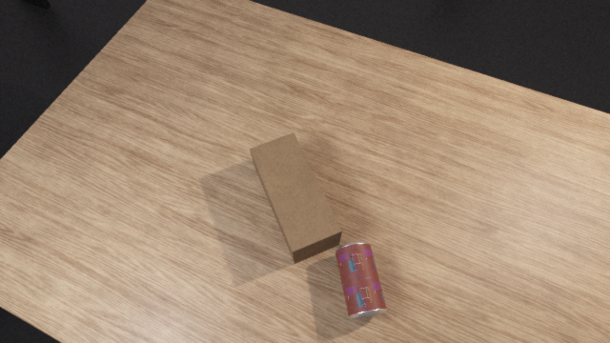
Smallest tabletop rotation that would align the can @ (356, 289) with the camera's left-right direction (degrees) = 80 deg
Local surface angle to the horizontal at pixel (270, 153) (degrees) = 0 deg
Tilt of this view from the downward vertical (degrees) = 27 deg
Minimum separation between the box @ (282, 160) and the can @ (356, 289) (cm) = 1.3 centimetres
